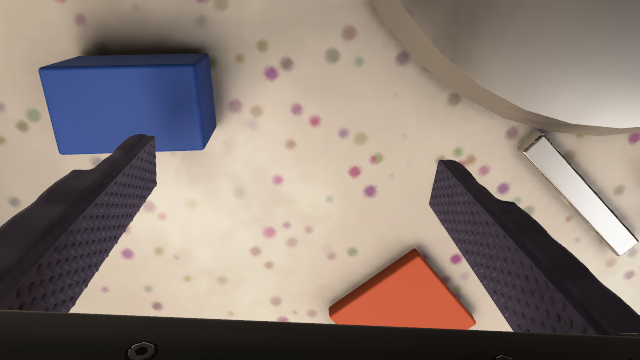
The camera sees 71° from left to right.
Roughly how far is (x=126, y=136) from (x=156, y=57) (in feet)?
0.15

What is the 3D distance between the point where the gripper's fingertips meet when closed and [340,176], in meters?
0.09

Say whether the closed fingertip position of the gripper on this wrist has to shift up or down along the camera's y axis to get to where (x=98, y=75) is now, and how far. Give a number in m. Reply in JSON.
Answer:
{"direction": "up", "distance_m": 0.047}

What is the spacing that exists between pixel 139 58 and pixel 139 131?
0.04 meters

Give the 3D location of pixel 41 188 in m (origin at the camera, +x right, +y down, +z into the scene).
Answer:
(-0.177, 0.005, 0.284)

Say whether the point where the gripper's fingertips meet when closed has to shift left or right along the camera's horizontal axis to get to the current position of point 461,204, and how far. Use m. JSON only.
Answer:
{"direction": "right", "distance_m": 0.066}

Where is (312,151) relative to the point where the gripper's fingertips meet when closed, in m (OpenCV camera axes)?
(0.005, -0.015, 0.078)

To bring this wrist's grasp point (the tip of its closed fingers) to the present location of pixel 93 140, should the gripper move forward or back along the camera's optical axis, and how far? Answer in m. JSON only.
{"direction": "forward", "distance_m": 0.021}

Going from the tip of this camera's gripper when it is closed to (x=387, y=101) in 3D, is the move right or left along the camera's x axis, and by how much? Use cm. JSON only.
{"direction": "right", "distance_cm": 5.2}

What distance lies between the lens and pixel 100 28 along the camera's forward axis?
0.822 feet

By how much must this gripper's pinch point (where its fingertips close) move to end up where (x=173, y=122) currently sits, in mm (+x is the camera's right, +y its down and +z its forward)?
(-65, -26, 20)

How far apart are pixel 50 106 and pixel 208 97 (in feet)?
0.25

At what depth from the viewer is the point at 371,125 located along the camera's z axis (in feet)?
0.93

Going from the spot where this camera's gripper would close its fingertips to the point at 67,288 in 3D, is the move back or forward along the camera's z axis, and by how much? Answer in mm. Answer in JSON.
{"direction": "back", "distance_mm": 87}

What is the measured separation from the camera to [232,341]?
0.236 feet

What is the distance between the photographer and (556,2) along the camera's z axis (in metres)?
0.23

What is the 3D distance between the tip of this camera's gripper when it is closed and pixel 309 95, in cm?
8.0

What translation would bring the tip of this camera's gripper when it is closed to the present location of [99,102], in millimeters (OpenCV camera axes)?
(-100, -35, 14)

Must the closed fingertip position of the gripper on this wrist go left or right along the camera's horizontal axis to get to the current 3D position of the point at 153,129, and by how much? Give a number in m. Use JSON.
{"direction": "left", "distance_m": 0.076}

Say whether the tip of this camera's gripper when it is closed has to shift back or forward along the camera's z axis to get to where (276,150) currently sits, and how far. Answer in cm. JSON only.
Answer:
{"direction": "forward", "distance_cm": 7.7}
